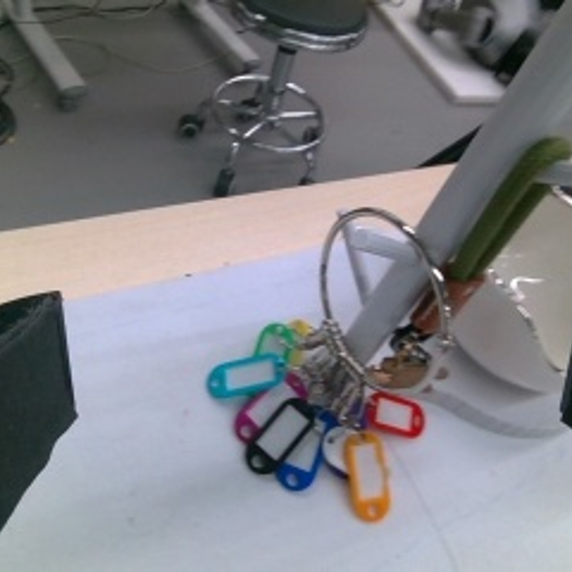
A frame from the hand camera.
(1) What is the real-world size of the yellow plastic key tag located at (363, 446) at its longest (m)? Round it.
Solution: 0.05
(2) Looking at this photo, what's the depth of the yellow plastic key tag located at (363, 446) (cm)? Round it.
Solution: 29
